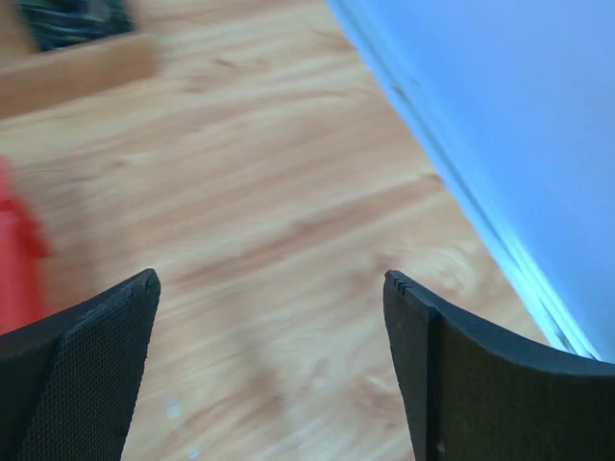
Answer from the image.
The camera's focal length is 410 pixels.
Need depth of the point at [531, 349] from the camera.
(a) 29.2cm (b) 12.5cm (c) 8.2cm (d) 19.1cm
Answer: (c)
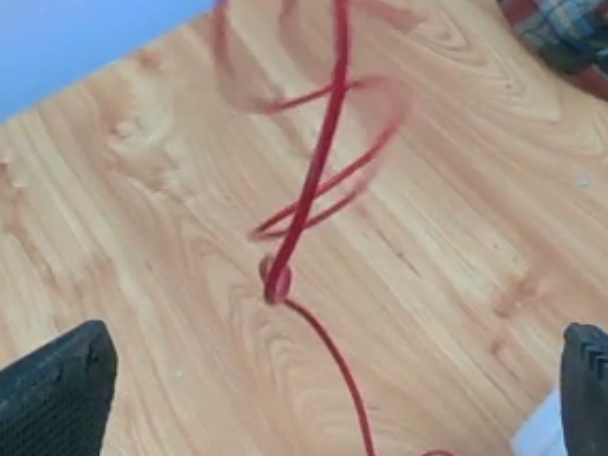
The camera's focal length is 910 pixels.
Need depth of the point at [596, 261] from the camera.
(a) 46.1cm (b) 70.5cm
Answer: (a)
